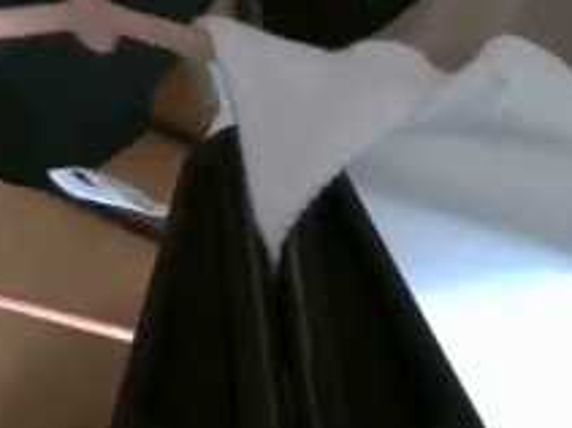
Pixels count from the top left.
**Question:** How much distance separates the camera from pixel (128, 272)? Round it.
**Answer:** 133 cm.

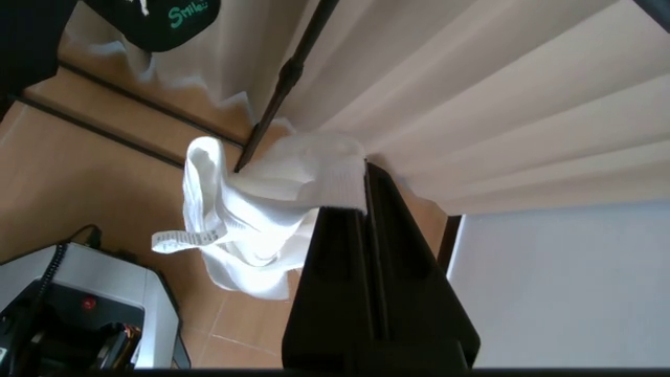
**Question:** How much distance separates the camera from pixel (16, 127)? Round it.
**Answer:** 108 cm.

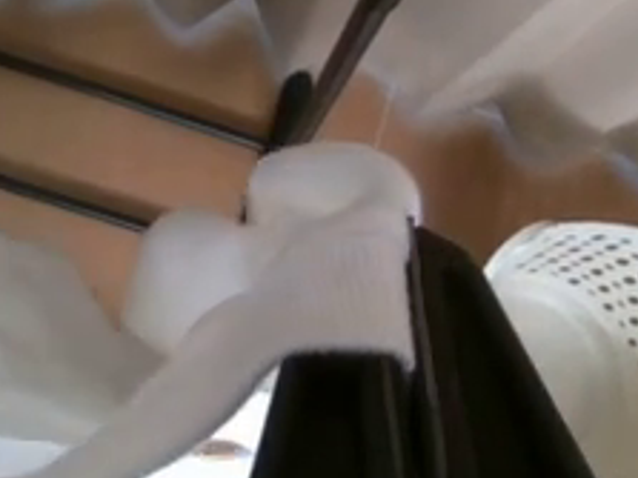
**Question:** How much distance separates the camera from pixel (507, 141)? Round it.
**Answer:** 143 cm.

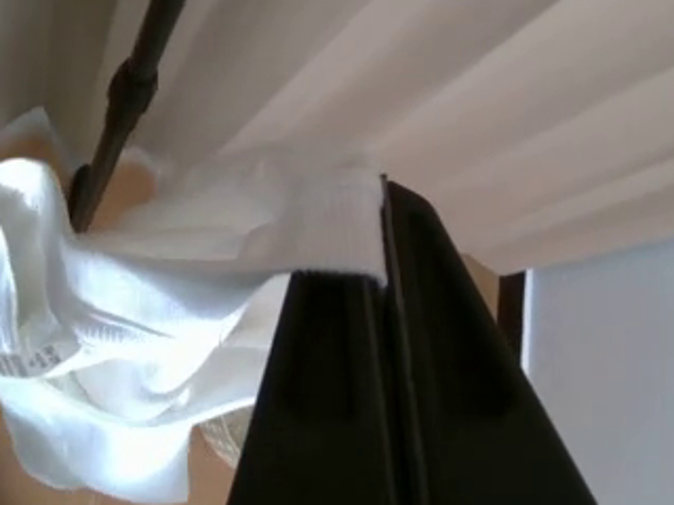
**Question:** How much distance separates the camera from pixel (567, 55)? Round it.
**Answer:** 75 cm.

